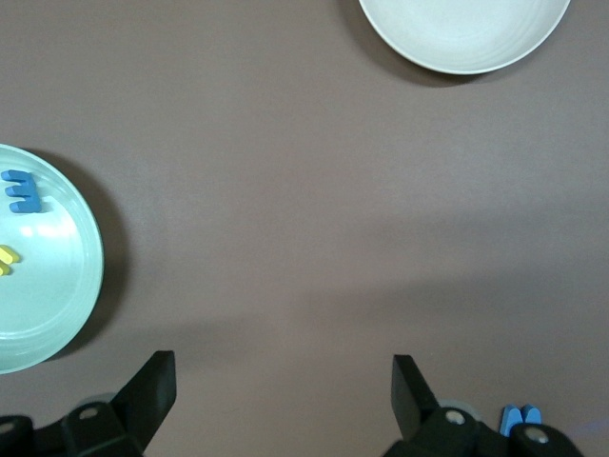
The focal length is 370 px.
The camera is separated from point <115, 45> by 33.3 centimetres.
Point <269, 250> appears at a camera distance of 34.6 centimetres.
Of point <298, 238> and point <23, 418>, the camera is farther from point <298, 238>.
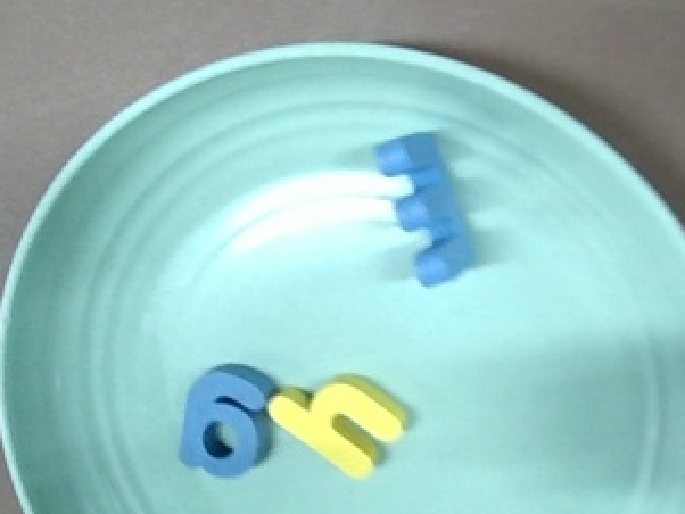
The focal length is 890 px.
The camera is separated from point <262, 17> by 23.8 centimetres.
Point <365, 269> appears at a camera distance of 23.9 centimetres.
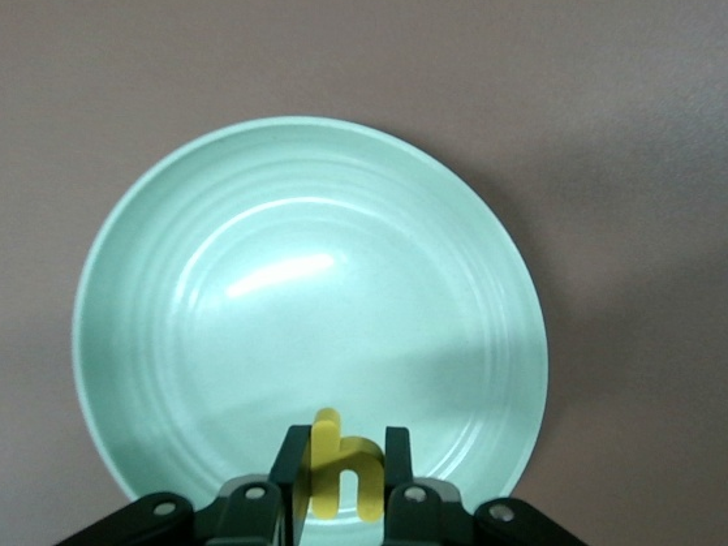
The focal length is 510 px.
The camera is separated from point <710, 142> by 19.8 centimetres.
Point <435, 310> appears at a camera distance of 21.5 centimetres.
